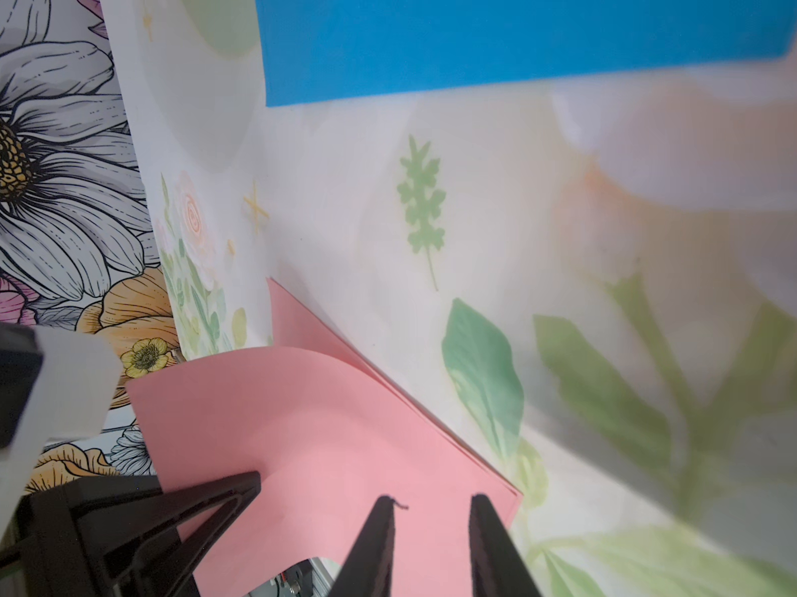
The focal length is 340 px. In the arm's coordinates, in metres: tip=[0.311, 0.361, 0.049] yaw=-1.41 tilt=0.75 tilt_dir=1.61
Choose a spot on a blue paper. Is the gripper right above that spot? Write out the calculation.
Blue paper: at (341, 48)
Where the gripper would land: (501, 440)
Error right in the image: about -0.075 m
Error up in the image: about 0.120 m
Image right, in the arm's axes = (cos(yaw), sin(yaw)) = (cos(-1.41), sin(-1.41)) = (0.160, -0.987)
Image up, in the arm's axes = (-sin(yaw), cos(yaw)) = (0.987, 0.160)
Move = error right * image right + error up * image up = -0.075 * (0.160, -0.987) + 0.120 * (0.987, 0.160) = (0.106, 0.093) m
Goal = tip + move = (0.311, 0.361) + (0.106, 0.093) = (0.417, 0.454) m
Distance to move = sqrt(0.106^2 + 0.093^2) = 0.141 m
Lined up (within 0.02 m)? 0.141 >= 0.02, so no
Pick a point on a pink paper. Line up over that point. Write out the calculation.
Pink paper: at (291, 412)
Where the gripper would land: (501, 440)
Error right in the image: about -0.129 m
Error up in the image: about -0.044 m, after correcting for the viewing angle (in raw pixels, the point is above the landing spot)
Image right, in the arm's axes = (cos(yaw), sin(yaw)) = (cos(-1.41), sin(-1.41)) = (0.160, -0.987)
Image up, in the arm's axes = (-sin(yaw), cos(yaw)) = (0.987, 0.160)
Move = error right * image right + error up * image up = -0.129 * (0.160, -0.987) + (-0.044) * (0.987, 0.160) = (-0.064, 0.120) m
Goal = tip + move = (0.311, 0.361) + (-0.064, 0.120) = (0.247, 0.481) m
Distance to move = sqrt((-0.064)^2 + 0.120^2) = 0.136 m
Lined up before moving (within 0.02 m)? 0.136 >= 0.02, so no
